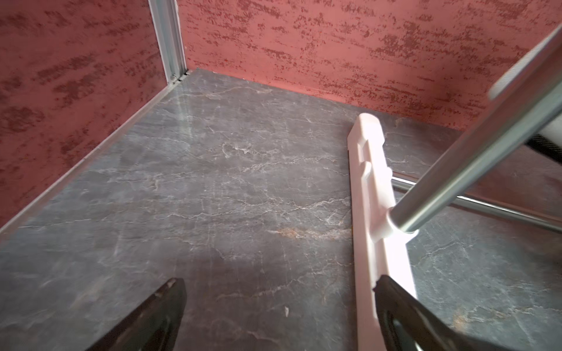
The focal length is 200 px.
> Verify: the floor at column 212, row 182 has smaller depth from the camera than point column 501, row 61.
yes
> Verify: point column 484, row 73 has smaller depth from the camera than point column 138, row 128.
no
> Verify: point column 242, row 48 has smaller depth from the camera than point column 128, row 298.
no
